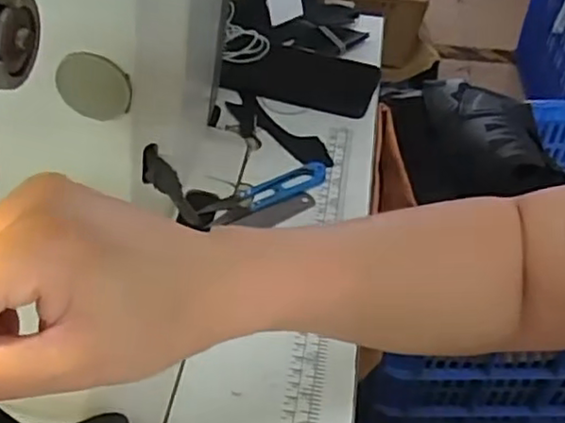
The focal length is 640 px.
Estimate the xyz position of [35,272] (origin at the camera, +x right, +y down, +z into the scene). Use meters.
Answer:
(-0.074, 0.018, 0.189)

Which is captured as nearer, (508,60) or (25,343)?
(25,343)

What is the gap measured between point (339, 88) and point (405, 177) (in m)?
0.109

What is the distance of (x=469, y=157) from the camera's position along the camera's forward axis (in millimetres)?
664

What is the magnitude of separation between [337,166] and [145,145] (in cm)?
19.3

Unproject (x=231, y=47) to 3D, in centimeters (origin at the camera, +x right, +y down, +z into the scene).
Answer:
(-5.4, -17.4, 67.2)

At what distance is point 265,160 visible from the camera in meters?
0.573

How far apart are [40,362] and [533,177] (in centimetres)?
56.6

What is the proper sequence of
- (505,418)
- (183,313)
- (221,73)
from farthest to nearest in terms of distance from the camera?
(505,418), (221,73), (183,313)

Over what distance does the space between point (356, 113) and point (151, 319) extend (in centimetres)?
43.4

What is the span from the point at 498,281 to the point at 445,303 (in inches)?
1.38

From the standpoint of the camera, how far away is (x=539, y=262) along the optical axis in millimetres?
365

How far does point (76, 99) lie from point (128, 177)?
0.076 m

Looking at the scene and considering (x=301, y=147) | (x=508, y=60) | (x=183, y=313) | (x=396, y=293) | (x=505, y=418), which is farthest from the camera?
(x=508, y=60)

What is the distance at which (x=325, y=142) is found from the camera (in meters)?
0.591

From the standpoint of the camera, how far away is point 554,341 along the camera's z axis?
1.235 feet

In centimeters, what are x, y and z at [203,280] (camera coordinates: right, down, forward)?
(-2.9, 2.5, 23.0)

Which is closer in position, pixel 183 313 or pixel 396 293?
pixel 183 313

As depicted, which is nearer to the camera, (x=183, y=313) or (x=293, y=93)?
(x=183, y=313)

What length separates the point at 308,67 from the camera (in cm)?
65.9

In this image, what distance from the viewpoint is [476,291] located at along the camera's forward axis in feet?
1.150

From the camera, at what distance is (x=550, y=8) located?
1.821 metres

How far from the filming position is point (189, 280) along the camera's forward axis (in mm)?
223
